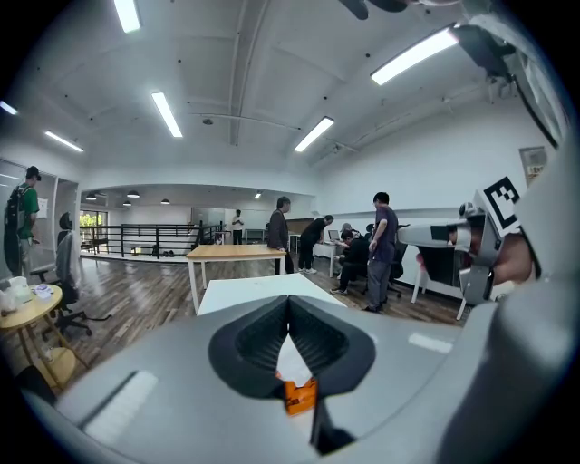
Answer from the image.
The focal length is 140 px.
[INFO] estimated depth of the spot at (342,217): 3.33m
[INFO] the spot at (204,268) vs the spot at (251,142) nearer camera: The spot at (204,268)
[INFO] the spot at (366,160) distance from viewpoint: 2.49m
